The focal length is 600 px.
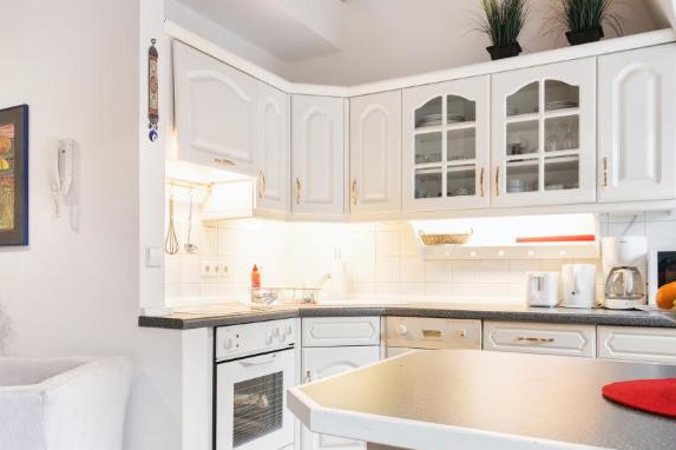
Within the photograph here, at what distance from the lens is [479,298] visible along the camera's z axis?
11.9ft

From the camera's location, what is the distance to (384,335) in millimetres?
3206

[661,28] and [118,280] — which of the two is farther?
[661,28]

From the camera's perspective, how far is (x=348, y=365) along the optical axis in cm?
315

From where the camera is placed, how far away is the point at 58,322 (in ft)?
8.25

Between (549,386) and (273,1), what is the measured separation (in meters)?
2.74

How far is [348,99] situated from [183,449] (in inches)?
91.0

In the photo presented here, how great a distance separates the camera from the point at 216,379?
2.40 m

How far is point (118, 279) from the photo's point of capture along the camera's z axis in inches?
93.8

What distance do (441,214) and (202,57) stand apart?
1.55 metres

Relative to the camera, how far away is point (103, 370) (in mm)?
1951

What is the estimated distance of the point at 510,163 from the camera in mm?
3367

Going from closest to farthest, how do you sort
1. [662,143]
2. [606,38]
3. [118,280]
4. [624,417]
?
[624,417]
[118,280]
[662,143]
[606,38]

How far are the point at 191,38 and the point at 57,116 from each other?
2.29 feet

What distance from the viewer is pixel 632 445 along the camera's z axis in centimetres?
86

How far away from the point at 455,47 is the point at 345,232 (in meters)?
1.32

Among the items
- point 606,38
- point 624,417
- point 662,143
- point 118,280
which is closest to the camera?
point 624,417

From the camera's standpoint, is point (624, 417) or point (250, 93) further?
point (250, 93)

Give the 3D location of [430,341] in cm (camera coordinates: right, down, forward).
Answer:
(45, 60, 312)

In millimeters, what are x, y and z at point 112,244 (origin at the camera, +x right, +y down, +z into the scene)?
(-936, 80, 2406)

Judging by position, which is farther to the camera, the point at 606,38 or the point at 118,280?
the point at 606,38

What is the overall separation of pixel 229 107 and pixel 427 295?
5.41 feet

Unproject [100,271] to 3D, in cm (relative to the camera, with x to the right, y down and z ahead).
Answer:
(-100, 20, 243)
